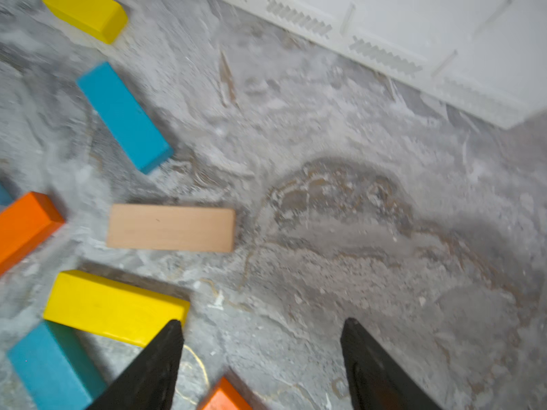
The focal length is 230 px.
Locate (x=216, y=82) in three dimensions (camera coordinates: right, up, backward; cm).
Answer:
(-5.1, 10.1, -20.0)

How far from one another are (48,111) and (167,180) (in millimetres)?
118

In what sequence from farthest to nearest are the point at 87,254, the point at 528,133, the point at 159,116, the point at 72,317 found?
the point at 528,133, the point at 159,116, the point at 87,254, the point at 72,317

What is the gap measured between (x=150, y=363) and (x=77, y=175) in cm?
17.7

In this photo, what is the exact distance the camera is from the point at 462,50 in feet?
0.570

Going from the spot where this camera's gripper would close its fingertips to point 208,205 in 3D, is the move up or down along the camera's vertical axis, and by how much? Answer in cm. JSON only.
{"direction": "up", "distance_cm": 4.9}

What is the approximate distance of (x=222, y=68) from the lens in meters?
0.202

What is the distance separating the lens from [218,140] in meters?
0.191

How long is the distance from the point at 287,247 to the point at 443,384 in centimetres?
14.4

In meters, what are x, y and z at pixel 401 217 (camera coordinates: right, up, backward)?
(0.103, -0.009, -0.191)

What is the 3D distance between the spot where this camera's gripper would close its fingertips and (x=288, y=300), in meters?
0.081

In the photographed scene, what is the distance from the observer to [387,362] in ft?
0.233

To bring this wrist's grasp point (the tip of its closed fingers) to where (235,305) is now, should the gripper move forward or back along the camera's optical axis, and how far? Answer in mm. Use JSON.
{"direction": "forward", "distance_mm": 75}

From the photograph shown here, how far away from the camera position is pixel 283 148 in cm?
19.4

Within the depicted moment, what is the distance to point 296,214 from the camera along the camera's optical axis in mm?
185

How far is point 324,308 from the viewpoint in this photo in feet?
0.574

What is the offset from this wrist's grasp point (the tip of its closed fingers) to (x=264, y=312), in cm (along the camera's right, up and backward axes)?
(-0.4, -2.5, -7.6)

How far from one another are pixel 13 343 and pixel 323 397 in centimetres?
22.4

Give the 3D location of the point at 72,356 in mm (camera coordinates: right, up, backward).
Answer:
(-136, -96, -150)

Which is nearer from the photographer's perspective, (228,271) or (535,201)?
(228,271)

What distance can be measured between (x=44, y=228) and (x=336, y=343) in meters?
0.227

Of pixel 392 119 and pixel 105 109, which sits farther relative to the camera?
pixel 392 119

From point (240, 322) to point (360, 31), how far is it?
0.782 ft

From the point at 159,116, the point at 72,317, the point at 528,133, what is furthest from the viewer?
the point at 528,133

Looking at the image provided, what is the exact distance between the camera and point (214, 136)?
19.1 centimetres

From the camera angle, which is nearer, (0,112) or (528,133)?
(0,112)

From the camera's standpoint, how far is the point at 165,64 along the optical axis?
7.85 inches
